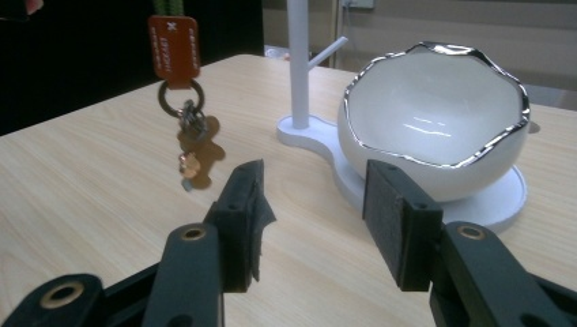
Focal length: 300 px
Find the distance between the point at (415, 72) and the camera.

I'd say 259 mm.

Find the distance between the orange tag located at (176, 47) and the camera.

I'd say 162 mm.

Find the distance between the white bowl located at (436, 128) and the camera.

I'd say 268 mm.

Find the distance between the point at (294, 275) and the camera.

I'd say 206 mm.

